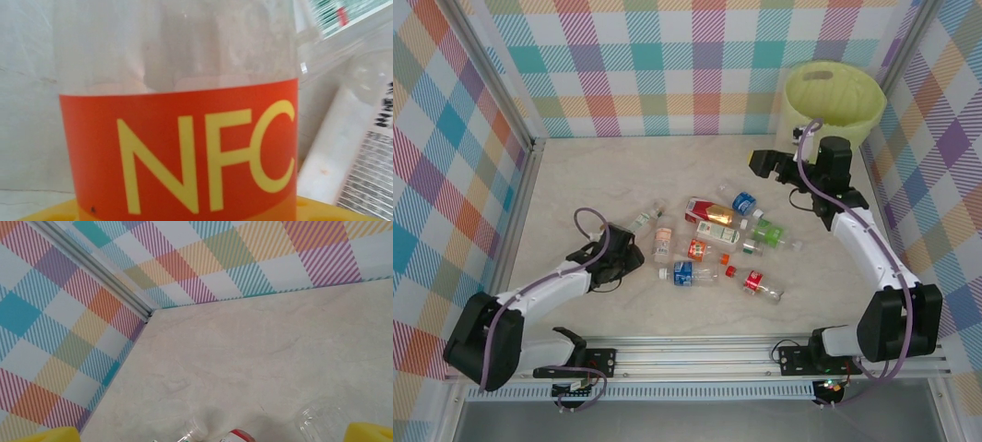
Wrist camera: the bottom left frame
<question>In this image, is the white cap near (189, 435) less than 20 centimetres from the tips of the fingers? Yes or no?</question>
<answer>no</answer>
